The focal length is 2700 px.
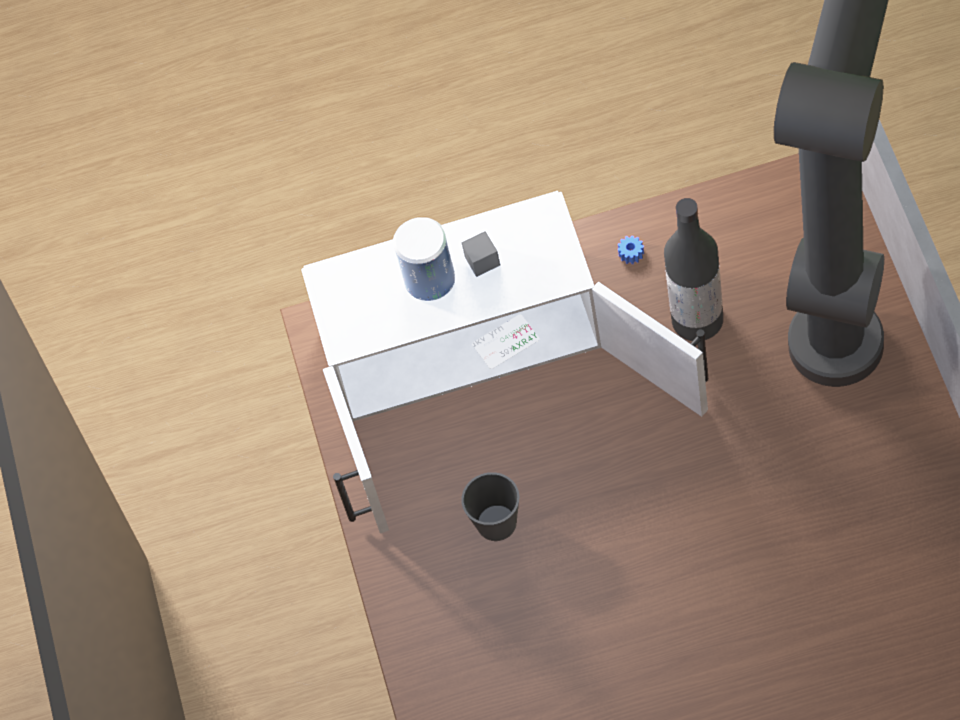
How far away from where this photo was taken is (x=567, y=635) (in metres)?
3.702

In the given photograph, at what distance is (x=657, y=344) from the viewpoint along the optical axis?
3.756m

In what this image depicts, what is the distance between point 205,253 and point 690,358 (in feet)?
4.617

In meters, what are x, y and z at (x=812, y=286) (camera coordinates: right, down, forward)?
(0.453, -0.100, 3.677)

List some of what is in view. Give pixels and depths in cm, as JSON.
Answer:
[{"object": "bottle", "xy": [693, 276], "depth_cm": 374.9}, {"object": "block", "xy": [480, 253], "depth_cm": 377.7}]

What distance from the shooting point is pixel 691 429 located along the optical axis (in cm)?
383.6

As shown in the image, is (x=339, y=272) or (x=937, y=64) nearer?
(x=339, y=272)

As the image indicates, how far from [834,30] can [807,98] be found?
0.121 m

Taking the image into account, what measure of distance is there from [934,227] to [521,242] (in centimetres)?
115.0

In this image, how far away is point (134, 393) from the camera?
4.735 meters

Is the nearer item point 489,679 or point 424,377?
point 489,679

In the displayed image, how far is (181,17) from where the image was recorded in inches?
202.13

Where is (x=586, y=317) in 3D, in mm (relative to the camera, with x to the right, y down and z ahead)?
(155, -62, 3938)

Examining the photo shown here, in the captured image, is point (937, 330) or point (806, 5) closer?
point (937, 330)

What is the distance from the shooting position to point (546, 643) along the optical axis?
12.138 ft

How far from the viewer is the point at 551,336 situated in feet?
12.890

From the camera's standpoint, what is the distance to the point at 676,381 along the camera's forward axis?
12.496 ft

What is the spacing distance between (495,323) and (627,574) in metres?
0.449
